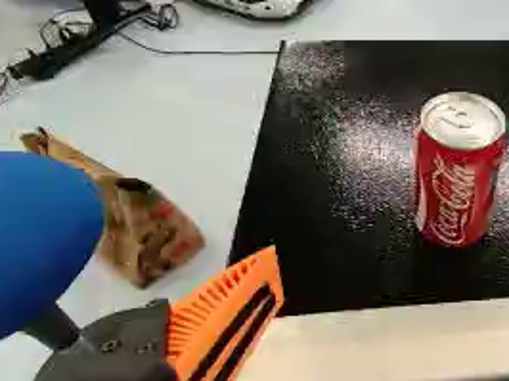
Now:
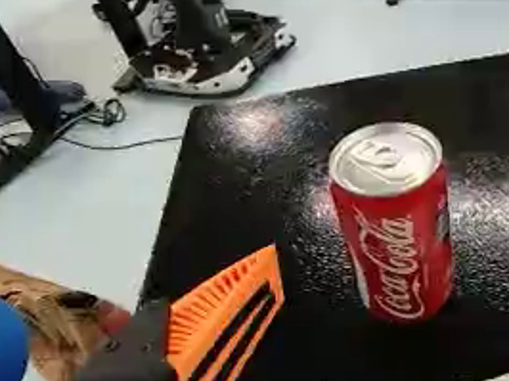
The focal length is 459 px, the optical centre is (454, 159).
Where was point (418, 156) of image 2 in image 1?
[487, 123]
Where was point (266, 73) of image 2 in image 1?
[315, 5]
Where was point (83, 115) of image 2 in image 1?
[139, 15]
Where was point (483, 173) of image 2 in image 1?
out of view
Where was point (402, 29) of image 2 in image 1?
out of view
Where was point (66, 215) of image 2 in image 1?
[117, 107]
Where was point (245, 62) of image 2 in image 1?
out of view
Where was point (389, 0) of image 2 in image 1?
out of view
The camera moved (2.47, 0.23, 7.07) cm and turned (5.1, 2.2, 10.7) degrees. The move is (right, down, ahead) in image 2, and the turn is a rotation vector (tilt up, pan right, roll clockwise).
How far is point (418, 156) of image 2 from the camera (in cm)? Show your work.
Same point in image 1: (487, 123)
Lens distortion: small
Without the rotation = (487, 123) rotated by (-5.1, -2.2, -10.7) degrees = (466, 160)
Parallax in x = 466 - 418 = 48 px
Pixels from centre = 466 - 454 = 12 px
Depth = (focal length * move right - pixels from centre * move ahead) / parallax = (459 * 2.47 - 12 * 7.07) / 48 = (1133.73 - 84.84) / 48 = 1048.89 / 48 = 21.9 cm
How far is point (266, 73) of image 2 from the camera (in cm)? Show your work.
Same point in image 1: (315, 5)
Lens distortion: small
Without the rotation = (315, 5) rotated by (-5.1, -2.2, -10.7) degrees = (277, 77)
Parallax in x = 277 - 266 = 11 px
Pixels from centre = 277 - 454 = -177 px
Depth = (focal length * move right - pixels from centre * move ahead) / parallax = (459 * 2.47 - (-177) * 7.07) / 11 = (1133.73 - (-1251.39)) / 11 = 2385.12 / 11 = 216.8 cm
